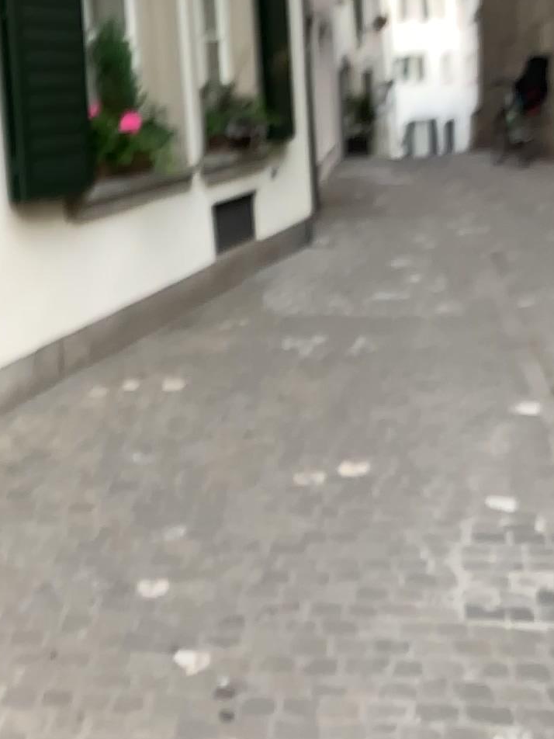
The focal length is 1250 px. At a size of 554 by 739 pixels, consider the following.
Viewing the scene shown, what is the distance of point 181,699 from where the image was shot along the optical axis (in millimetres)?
2970

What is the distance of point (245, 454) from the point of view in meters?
4.79

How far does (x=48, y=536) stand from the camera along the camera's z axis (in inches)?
158

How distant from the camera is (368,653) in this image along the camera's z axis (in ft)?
10.5

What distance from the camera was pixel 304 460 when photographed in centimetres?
471

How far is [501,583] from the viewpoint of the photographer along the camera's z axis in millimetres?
3597
